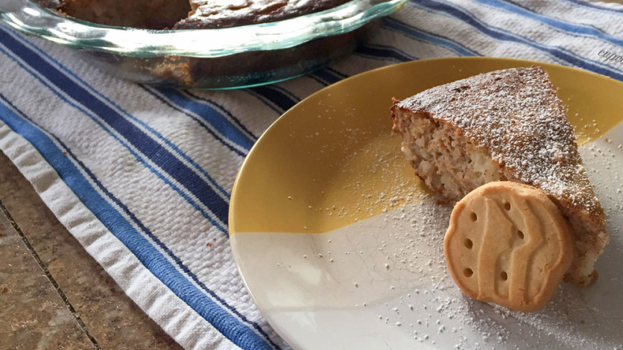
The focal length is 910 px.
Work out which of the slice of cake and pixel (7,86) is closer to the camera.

The slice of cake

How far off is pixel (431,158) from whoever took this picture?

Around 38.6 cm

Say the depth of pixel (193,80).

Around 44.0 cm

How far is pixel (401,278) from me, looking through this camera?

Around 34.0 cm

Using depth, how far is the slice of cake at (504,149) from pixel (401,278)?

Around 6.5 cm

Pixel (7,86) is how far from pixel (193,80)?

Around 9.7 cm

